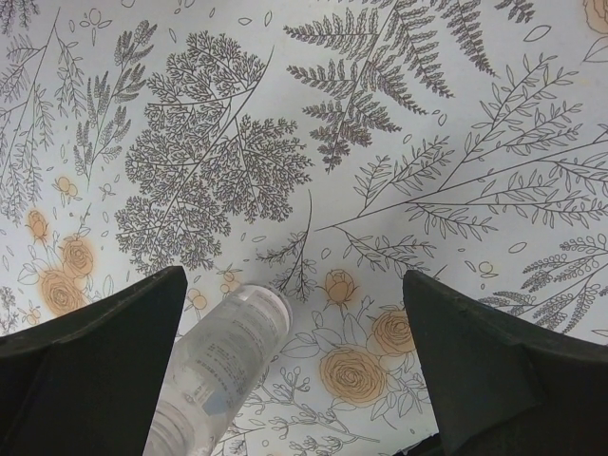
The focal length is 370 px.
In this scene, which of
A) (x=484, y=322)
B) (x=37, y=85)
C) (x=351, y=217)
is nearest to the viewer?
(x=484, y=322)

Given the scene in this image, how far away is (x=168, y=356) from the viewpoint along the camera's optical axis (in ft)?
0.44

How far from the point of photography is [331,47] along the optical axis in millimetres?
172

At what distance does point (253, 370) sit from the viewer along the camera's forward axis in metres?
0.17

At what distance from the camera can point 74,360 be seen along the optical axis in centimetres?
7.9

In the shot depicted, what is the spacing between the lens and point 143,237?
0.24m

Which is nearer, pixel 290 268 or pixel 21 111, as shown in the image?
pixel 290 268

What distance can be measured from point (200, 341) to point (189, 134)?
0.369 ft

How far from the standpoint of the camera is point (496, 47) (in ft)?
0.50

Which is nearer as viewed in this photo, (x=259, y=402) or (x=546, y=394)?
(x=546, y=394)

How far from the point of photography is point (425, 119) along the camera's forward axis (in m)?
0.17

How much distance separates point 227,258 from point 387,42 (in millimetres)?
142

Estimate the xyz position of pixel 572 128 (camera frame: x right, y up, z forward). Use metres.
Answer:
(0.114, 0.042, 0.152)

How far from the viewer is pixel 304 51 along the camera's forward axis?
0.577 feet

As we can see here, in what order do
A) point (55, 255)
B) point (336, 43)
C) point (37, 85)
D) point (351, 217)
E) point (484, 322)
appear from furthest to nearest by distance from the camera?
1. point (55, 255)
2. point (37, 85)
3. point (351, 217)
4. point (336, 43)
5. point (484, 322)

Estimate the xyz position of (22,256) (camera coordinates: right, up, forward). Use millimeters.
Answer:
(-209, -19, 281)

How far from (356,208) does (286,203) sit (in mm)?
38

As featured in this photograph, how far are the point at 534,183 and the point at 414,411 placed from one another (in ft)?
0.46

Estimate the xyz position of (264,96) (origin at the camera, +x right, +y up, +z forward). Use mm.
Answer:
(-16, 68, 188)

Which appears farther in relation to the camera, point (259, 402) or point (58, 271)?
point (58, 271)

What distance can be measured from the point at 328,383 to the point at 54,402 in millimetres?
175

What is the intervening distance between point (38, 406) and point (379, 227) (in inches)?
6.04

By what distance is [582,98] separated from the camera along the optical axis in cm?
14.8
